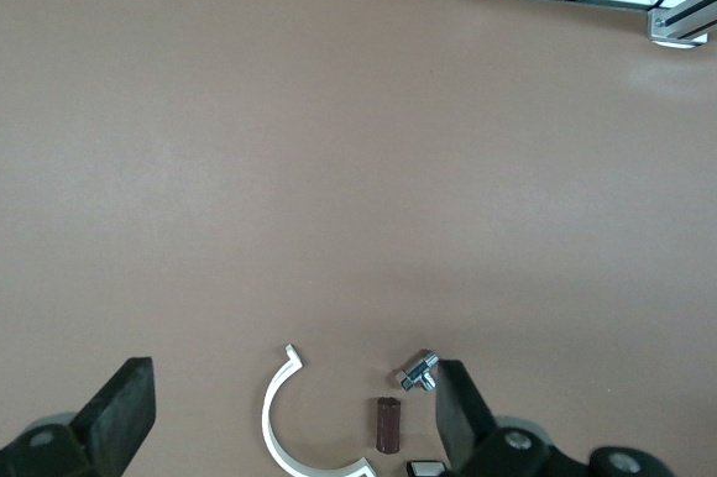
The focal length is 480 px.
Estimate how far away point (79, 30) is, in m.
0.61
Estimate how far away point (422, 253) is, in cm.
62.8
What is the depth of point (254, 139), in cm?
61.8
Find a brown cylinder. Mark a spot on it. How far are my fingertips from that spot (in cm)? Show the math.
Where the fingertips would meet: at (295, 386), depth ≈ 16.4 cm
Brown cylinder: at (388, 407), depth ≈ 59.8 cm
Forward = object depth - fingertip depth = 59.8 - 16.4 = 43.4 cm
Right of the fingertips ≈ 9.0 cm
Down from the fingertips ≈ 19.1 cm
Distance = √(forward² + right² + down²) = √(43.4² + 9.0² + 19.1²) = 48.3 cm
